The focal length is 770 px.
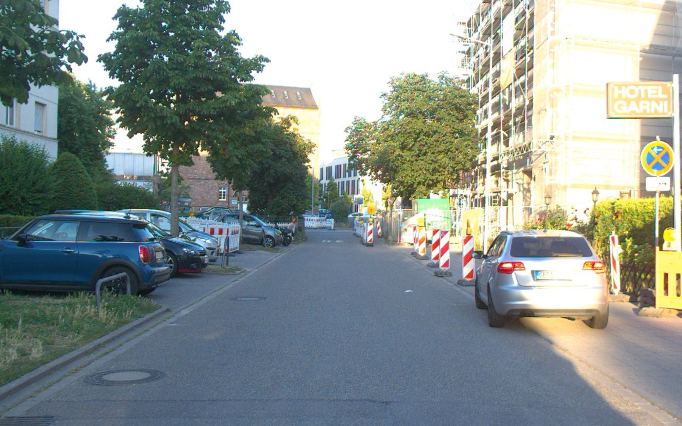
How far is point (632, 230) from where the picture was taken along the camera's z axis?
22390 mm

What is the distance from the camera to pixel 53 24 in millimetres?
8193

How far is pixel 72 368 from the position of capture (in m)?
8.15

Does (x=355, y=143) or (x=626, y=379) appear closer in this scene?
(x=626, y=379)

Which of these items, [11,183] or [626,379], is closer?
[626,379]

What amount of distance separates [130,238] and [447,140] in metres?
34.9

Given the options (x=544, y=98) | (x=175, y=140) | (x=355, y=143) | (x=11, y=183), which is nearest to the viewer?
(x=175, y=140)

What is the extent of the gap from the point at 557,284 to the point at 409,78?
40.4 m

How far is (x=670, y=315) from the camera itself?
492 inches

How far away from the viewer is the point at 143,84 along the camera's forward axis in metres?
21.0

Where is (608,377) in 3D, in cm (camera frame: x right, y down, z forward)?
(286, 167, 817)

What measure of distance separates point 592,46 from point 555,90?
9.57 feet

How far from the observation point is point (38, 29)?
811 centimetres

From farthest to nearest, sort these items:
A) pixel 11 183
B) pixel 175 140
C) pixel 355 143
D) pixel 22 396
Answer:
1. pixel 355 143
2. pixel 11 183
3. pixel 175 140
4. pixel 22 396

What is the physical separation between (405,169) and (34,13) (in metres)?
40.3

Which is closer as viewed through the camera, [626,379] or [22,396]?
[22,396]

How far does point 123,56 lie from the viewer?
2157 cm

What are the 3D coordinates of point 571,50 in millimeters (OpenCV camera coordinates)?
(10502, -7073, 34983)

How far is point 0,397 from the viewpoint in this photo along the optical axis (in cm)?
666

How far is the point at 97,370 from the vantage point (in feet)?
27.0

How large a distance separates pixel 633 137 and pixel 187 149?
21.2 m

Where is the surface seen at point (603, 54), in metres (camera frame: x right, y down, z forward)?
(12.15, -7.01, 35.57)

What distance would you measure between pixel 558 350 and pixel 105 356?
558 cm
